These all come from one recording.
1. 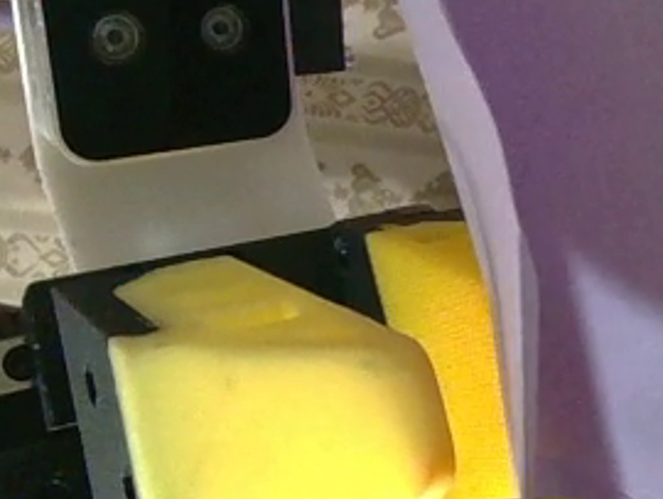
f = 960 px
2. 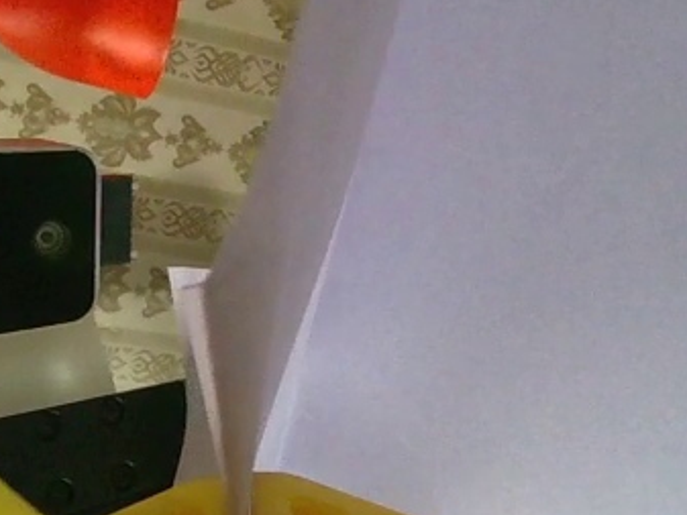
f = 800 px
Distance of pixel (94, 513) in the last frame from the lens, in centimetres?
The z-distance from the camera to pixel (94, 513) in the last frame is 17.6 cm.
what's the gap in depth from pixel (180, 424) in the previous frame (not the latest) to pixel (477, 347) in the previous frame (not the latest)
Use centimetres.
The range offset of pixel (477, 347) in the previous frame (not the latest) beyond pixel (180, 424) in the previous frame (not the latest) is 2.9 cm.
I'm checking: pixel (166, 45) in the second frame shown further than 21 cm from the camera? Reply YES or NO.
YES
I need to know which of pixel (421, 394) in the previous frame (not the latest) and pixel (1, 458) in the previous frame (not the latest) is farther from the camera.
Checking pixel (421, 394) in the previous frame (not the latest) against pixel (1, 458) in the previous frame (not the latest), the farther from the camera turns out to be pixel (1, 458) in the previous frame (not the latest).
